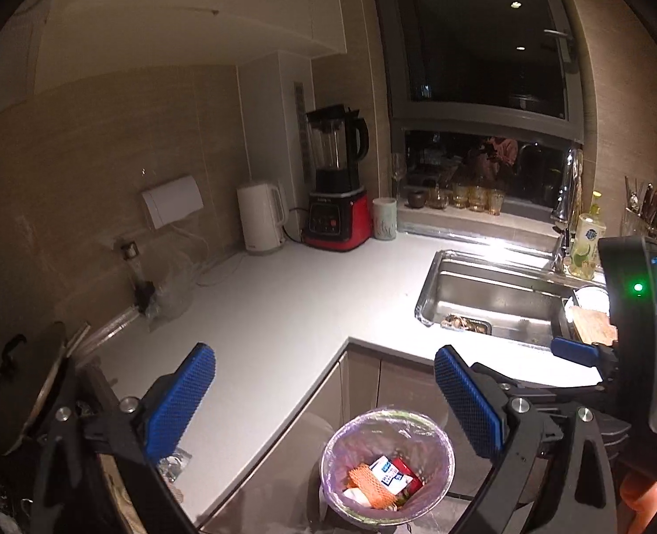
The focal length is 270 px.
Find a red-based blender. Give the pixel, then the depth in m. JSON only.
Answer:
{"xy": [335, 182], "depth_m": 0.846}

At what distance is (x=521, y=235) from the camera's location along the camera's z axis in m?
0.775

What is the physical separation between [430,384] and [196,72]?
3.656 feet

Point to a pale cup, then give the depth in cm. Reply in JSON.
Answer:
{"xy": [385, 218], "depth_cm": 91.2}

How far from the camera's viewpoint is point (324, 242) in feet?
2.991

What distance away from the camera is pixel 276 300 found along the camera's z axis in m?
0.682

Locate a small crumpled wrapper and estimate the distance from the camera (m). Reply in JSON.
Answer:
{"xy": [175, 462], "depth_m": 0.288}

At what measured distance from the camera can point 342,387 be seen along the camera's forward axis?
0.605 metres

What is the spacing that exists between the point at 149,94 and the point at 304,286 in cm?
74.8

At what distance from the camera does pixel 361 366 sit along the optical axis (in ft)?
1.900

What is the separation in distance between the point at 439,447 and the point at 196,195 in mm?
926

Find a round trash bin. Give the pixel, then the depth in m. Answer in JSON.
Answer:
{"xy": [388, 466], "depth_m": 0.540}

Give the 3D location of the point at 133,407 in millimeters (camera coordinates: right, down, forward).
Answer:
(-65, 47, 64)

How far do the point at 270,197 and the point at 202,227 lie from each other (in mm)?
253

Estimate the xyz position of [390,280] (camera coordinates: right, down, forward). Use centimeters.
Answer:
(16.7, 3.6, 72.1)

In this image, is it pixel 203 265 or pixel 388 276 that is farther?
pixel 203 265

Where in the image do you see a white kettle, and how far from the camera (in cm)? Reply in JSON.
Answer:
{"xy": [261, 220], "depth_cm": 88.8}

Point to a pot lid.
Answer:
[25, 385]

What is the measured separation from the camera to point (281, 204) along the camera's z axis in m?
0.875

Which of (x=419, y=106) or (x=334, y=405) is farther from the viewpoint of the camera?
(x=419, y=106)

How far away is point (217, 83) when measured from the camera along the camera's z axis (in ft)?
2.413

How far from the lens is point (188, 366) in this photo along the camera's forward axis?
89 mm

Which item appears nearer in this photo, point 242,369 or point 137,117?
point 242,369
